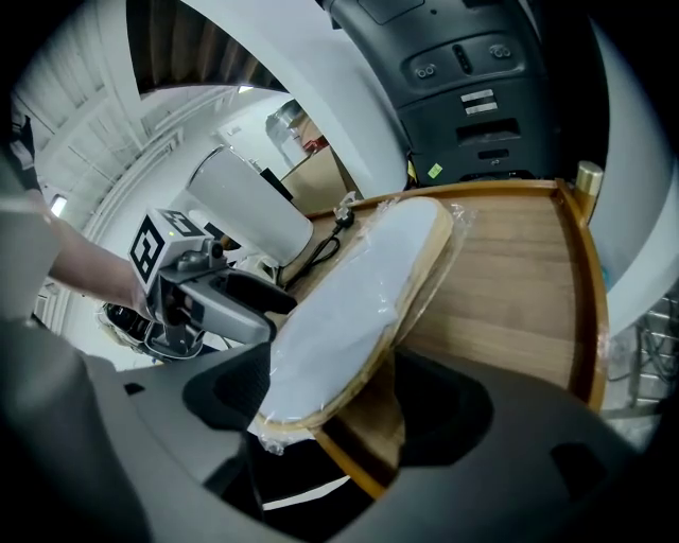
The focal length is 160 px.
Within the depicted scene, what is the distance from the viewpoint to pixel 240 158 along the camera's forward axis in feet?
0.813

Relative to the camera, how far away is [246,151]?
7.847 ft

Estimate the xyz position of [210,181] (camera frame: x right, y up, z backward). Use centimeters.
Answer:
(-20.8, 15.3, -21.5)

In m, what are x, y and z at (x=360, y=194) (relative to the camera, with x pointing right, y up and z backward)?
(0.123, 0.338, -0.663)

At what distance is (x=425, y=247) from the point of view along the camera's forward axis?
12.3 centimetres

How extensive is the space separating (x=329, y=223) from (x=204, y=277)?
252 mm

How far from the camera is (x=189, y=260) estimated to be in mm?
136

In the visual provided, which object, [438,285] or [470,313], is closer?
[470,313]

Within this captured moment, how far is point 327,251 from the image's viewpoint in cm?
26.8

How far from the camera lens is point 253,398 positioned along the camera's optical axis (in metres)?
0.063

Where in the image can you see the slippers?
(357, 309)

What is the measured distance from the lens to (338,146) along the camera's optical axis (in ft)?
1.688

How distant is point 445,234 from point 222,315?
21.1cm

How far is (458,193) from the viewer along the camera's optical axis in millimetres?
149

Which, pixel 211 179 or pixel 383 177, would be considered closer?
pixel 211 179

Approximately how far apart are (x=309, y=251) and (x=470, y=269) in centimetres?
27.2

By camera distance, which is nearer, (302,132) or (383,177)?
(383,177)

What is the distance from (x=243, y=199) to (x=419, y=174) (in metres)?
0.665
